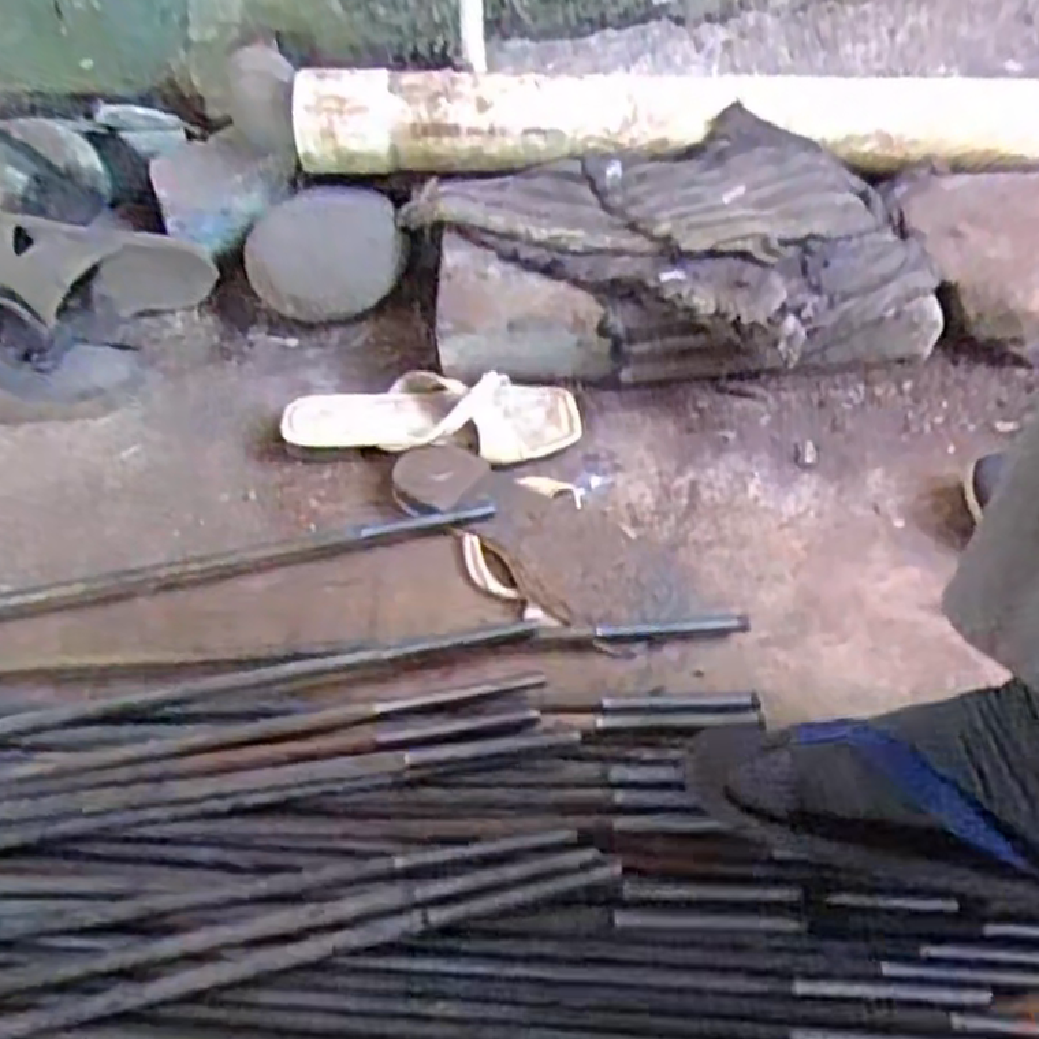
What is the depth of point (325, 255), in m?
0.97
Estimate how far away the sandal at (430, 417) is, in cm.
86.0
